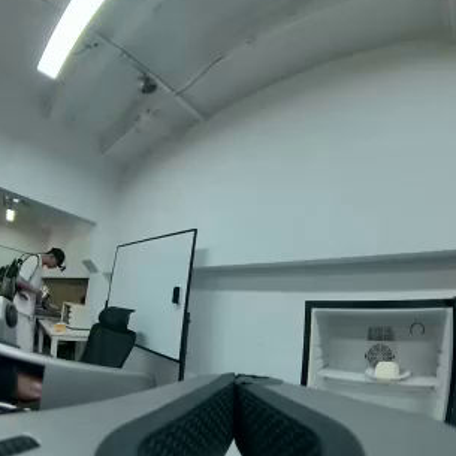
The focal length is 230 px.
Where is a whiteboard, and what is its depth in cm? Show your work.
Pixel: (151, 268)
Edge pixels: (142, 348), (155, 238)
Apparent size = sqrt((155 - 142)**2 + (348 - 238)**2) = 111 px
Real size ~ 86.1 cm
Distance from the camera = focal length * real size / apparent size = 230 * 86.1 / 111 = 178.4 cm
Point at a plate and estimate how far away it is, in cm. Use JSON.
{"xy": [371, 373], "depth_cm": 53.6}
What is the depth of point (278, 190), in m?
1.34
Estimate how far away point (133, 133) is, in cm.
241.1
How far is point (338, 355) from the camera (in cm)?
71.2
